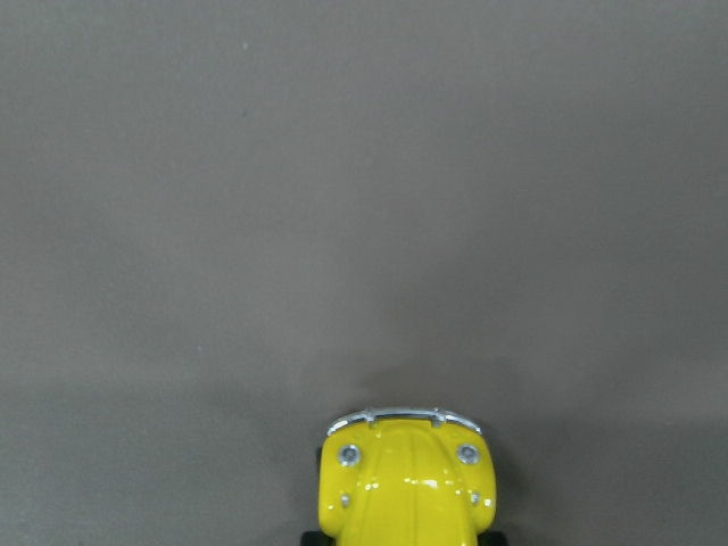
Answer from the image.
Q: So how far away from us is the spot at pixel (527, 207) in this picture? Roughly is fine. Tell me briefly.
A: The camera is 155 millimetres from the spot at pixel (527, 207).
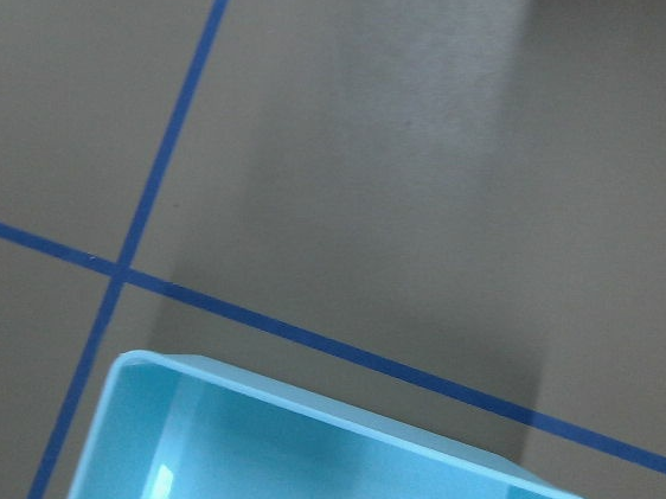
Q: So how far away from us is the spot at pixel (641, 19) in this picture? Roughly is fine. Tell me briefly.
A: The camera is 412 millimetres from the spot at pixel (641, 19).
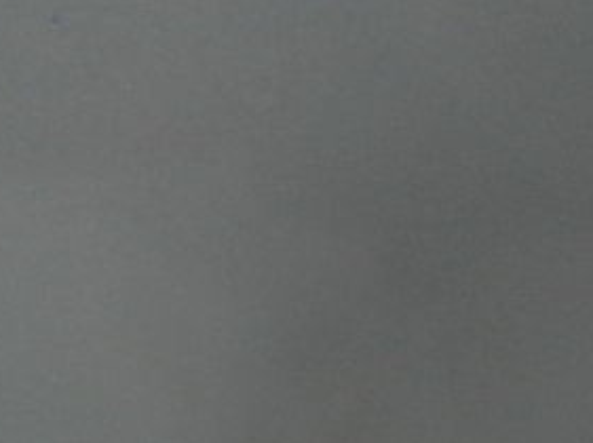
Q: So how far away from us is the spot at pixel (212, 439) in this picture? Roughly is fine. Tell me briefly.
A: The camera is 164 millimetres from the spot at pixel (212, 439).
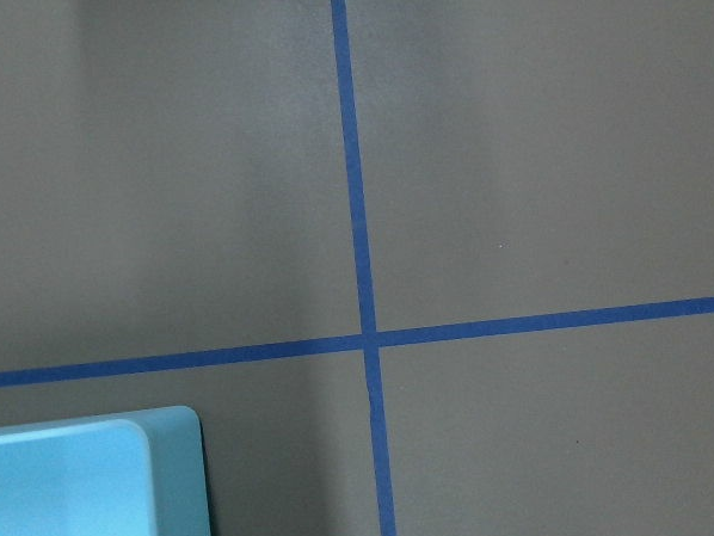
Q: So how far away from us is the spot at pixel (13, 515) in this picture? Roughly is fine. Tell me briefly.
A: The camera is 356 millimetres from the spot at pixel (13, 515).
